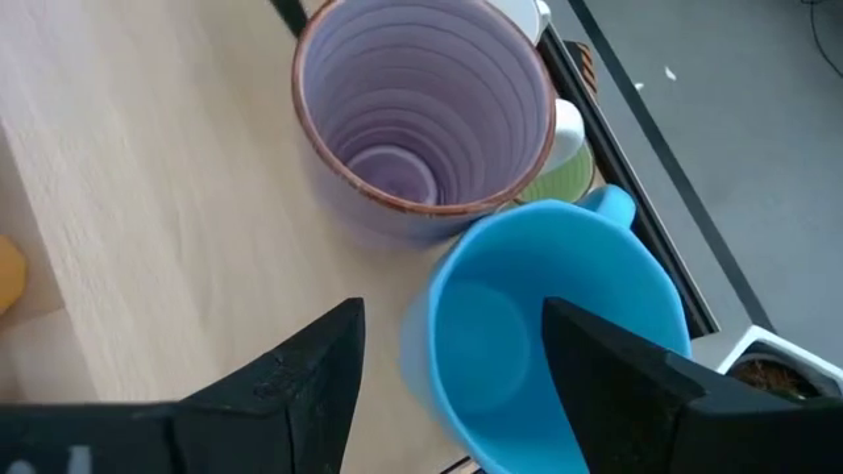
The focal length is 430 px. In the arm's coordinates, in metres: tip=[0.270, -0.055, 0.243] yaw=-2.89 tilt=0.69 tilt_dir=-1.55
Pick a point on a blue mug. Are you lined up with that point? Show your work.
Blue mug: at (551, 249)
Where the gripper would land if it went straight down: (396, 344)
Gap right in the image ≈ 0.051 m
Gap up in the image ≈ 0.032 m
Image right, in the arm's axes = (cos(yaw), sin(yaw)) = (cos(-2.89), sin(-2.89)) = (-0.969, -0.249)
Image up, in the arm's axes = (-sin(yaw), cos(yaw)) = (0.249, -0.969)
Move = gap right × image right + gap up × image up = 0.051 × (-0.969, -0.249) + 0.032 × (0.249, -0.969) = (-0.041, -0.044) m
Target = tip + move = (0.270, -0.055) + (-0.041, -0.044) = (0.229, -0.099) m
Length of the move = √((-0.041)² + (-0.044)²) = 0.060 m
Lined up (within 0.02 m)? 0.060 ≥ 0.02, so no
